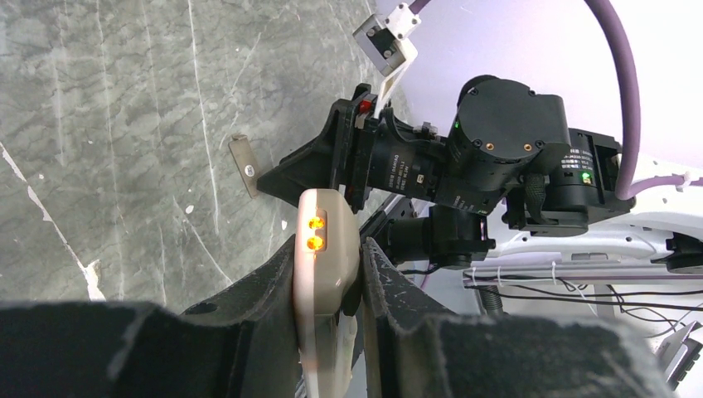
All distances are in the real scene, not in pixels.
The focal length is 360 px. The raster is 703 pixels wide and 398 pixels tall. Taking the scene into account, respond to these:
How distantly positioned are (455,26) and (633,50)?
273 mm

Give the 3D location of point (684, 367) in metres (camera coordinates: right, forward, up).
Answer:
(0.495, 0.527, -0.247)

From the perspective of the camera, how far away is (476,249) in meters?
0.44

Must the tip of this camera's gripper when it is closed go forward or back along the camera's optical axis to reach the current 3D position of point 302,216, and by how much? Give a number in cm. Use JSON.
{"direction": "back", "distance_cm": 3.1}

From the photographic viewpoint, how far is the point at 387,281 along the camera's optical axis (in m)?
0.10

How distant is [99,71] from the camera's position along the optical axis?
0.814 feet

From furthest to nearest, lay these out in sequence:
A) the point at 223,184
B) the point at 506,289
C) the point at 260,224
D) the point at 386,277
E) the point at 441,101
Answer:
the point at 506,289
the point at 441,101
the point at 260,224
the point at 223,184
the point at 386,277

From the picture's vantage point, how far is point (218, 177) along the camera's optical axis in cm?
31.6

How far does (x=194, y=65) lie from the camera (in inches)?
12.29

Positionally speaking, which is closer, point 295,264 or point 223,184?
point 295,264

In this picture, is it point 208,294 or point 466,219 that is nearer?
point 208,294

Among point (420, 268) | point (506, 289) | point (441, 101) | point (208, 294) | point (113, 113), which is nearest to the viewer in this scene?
point (113, 113)

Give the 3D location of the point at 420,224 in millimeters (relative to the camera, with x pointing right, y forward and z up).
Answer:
(98, 503, -32)

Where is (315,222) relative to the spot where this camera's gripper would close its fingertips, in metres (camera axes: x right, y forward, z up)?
(-0.005, -0.033, 0.011)

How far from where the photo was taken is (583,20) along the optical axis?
0.55 meters

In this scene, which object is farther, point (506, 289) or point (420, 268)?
point (506, 289)

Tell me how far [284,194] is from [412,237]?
0.778 ft

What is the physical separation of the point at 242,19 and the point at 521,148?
0.31m

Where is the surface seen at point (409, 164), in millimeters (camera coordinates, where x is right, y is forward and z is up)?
(47, 283, 29)

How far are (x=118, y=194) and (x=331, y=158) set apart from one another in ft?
0.51

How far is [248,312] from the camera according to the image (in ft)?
0.24

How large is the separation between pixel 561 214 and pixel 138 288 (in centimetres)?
31.0

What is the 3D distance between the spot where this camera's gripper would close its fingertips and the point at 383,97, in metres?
0.16

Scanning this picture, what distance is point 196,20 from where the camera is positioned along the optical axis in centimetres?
32.0

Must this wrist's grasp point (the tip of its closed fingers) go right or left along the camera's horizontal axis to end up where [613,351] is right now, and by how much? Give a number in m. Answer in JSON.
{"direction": "right", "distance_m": 0.029}

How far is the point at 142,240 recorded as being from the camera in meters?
0.26

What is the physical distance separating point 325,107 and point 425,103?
312mm
